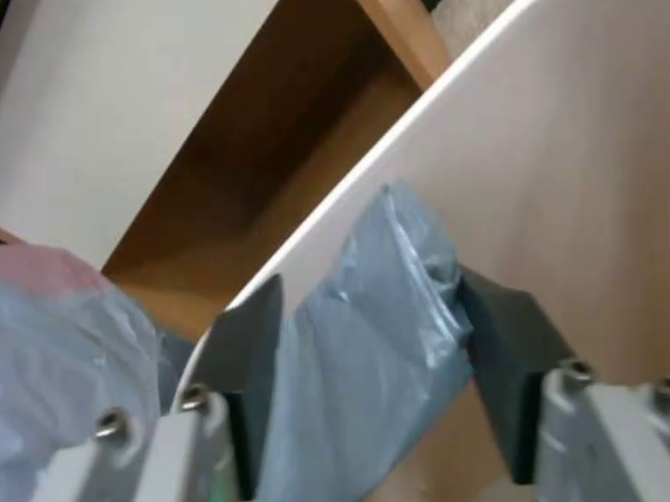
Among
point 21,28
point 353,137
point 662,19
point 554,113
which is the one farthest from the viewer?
point 353,137

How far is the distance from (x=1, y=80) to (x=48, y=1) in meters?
0.074

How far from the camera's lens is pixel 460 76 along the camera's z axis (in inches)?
6.71

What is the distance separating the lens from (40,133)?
37.6cm

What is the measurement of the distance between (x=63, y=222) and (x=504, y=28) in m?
0.445

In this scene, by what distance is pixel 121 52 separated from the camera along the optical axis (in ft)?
1.142

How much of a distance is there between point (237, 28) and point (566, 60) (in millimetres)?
269

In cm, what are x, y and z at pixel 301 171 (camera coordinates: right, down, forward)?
(-5.3, -9.5, 67.0)

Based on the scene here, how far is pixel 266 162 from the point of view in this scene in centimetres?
76.9

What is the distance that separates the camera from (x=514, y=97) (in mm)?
177

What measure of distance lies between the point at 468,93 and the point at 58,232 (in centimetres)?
43.8

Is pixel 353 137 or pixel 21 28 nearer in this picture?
pixel 21 28

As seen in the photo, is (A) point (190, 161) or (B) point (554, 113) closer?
(B) point (554, 113)

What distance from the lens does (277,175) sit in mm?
723

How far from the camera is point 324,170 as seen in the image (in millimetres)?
622

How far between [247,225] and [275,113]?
0.510 feet

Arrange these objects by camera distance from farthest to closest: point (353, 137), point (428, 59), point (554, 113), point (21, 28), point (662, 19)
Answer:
point (353, 137), point (428, 59), point (21, 28), point (554, 113), point (662, 19)

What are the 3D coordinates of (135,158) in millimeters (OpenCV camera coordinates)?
(-192, -67, 406)

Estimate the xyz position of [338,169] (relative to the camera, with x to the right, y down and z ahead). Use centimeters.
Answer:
(0.5, -8.7, 59.7)

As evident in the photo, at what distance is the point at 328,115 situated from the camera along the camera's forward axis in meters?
0.668

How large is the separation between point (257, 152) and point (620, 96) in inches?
26.58

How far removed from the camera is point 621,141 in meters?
0.171
